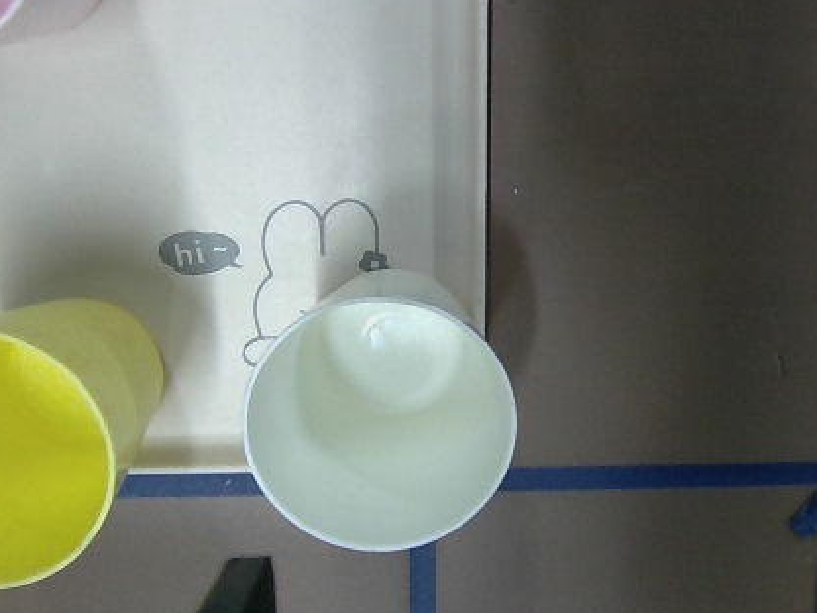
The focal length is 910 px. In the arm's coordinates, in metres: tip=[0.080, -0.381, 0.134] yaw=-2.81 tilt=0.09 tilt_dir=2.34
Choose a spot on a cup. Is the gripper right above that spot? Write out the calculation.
Cup: at (381, 397)
Spot straight below the gripper: (513, 381)
Offset right in the image ≈ -0.041 m
Offset up in the image ≈ -0.019 m
Image right, in the arm's axes = (cos(yaw), sin(yaw)) = (cos(-2.81), sin(-2.81)) = (-0.946, -0.326)
Image up, in the arm's axes = (-sin(yaw), cos(yaw)) = (0.326, -0.946)
Move = offset right × image right + offset up × image up = -0.041 × (-0.946, -0.326) + (-0.019) × (0.326, -0.946) = (0.033, 0.031) m
Goal = tip + move = (0.080, -0.381) + (0.033, 0.031) = (0.113, -0.350) m
Distance to move = √(0.033² + 0.031²) = 0.045 m
Lined up (within 0.02 m)? 0.045 ≥ 0.02, so no
